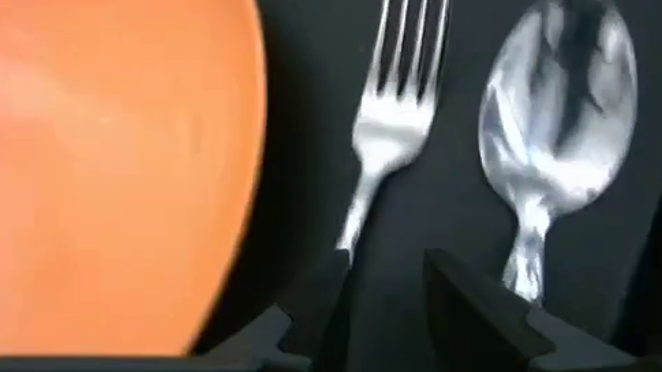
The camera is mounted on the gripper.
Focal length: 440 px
Identify the one closer to the camera: the spot at x=313, y=113 or the spoon at x=558, y=79. Answer in a sentence. When the spot at x=313, y=113 and the spoon at x=558, y=79 are compared by distance to the camera, the closer is the spoon at x=558, y=79.
Am I right that the fork at x=389, y=120 is closer to the camera than the spot at x=83, y=47, or not? (Y/N) Y
Looking at this photo, is the spot at x=77, y=42 or the spot at x=33, y=331 farther from where the picture was taken? Answer in a sentence. Of the spot at x=77, y=42 and the spot at x=33, y=331, the one sitting further away is the spot at x=77, y=42.
I want the one farther from the camera, the spot at x=118, y=34 or the spot at x=167, y=326. Answer in a sentence. Of the spot at x=118, y=34 and the spot at x=167, y=326, the one with the larger depth is the spot at x=118, y=34.
How far off is the spot at x=344, y=128 from whoever took this picture in inches? Answer in a sentence. The picture puts the spot at x=344, y=128 at a depth of 6.2 inches.
How far are the spot at x=344, y=128 and the spot at x=167, y=326 from each other in inches? Answer in a sentence. Taking depth into account, the spot at x=344, y=128 and the spot at x=167, y=326 are 3.4 inches apart.
